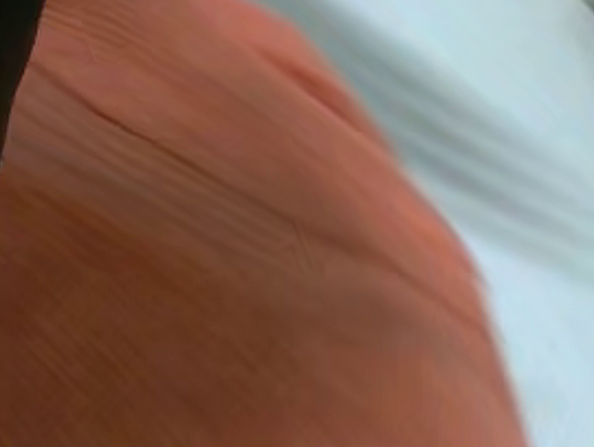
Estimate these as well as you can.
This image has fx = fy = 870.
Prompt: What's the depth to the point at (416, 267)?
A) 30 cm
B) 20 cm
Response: A

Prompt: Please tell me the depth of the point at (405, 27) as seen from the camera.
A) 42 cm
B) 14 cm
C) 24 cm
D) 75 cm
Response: A

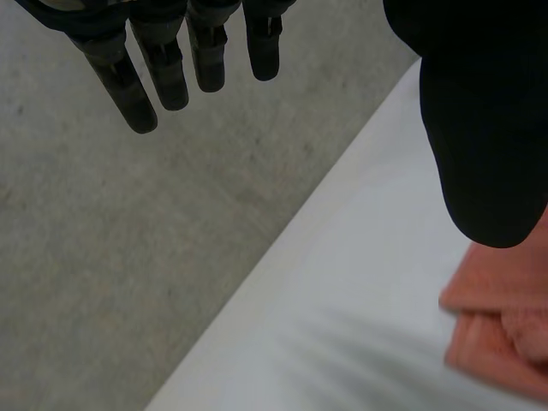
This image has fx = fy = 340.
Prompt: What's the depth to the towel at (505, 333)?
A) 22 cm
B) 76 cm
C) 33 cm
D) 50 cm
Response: A

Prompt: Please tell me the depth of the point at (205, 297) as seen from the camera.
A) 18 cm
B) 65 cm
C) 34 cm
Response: B

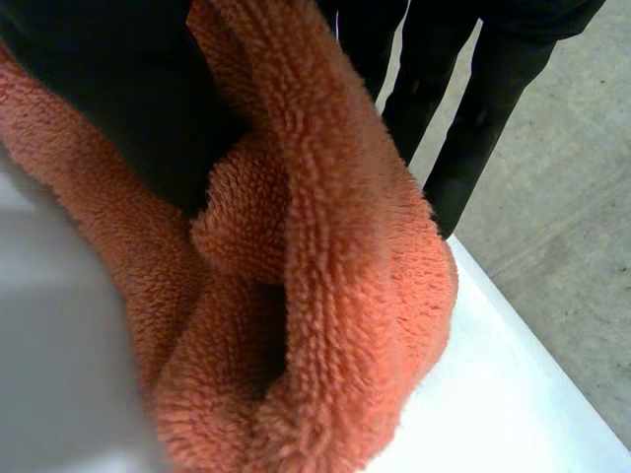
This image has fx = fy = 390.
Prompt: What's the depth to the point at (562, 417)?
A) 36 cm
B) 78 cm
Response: A

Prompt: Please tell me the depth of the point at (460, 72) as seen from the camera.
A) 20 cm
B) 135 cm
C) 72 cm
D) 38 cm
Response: C

